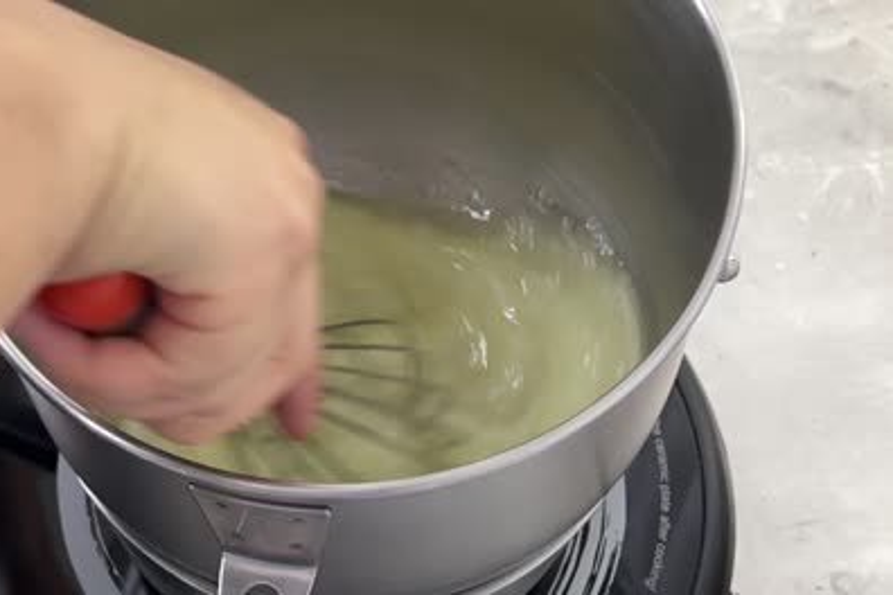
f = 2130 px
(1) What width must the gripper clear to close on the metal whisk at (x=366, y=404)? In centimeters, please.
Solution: 5.5 cm
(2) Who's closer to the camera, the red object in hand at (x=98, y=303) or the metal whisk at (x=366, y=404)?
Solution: The red object in hand.
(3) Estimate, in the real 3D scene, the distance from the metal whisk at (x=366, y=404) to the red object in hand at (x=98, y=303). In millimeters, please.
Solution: I'd say 264 mm.
